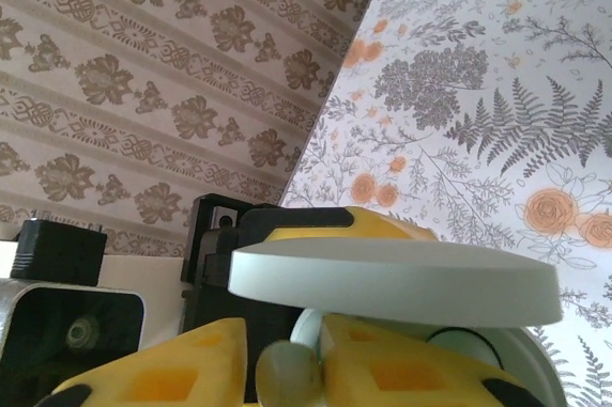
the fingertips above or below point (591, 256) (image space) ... below
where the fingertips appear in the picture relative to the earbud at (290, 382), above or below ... above
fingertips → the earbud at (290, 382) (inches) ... 0.4
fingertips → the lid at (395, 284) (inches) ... 1.7
